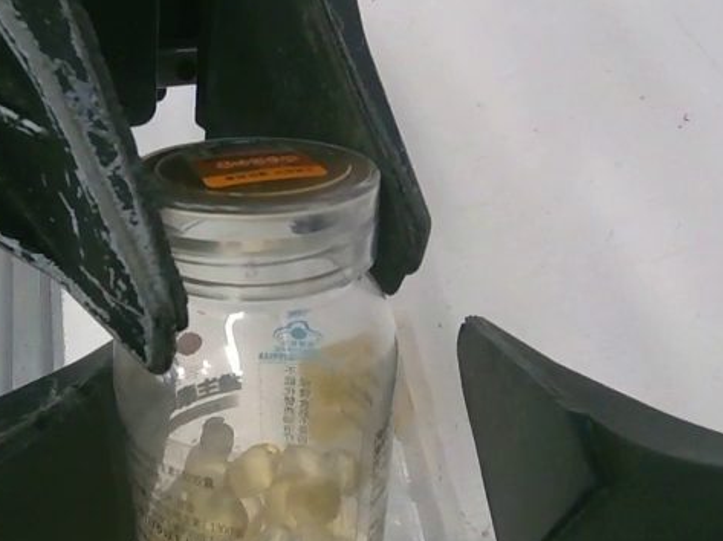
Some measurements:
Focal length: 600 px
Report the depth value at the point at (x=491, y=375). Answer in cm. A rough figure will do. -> 12 centimeters
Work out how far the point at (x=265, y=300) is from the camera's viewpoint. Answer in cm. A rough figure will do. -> 8 centimeters
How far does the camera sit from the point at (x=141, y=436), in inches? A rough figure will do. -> 4 inches
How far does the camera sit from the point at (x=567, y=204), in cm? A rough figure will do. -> 35 centimeters
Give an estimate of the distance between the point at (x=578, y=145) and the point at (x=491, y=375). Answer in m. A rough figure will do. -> 0.28 meters
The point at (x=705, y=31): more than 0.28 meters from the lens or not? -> yes
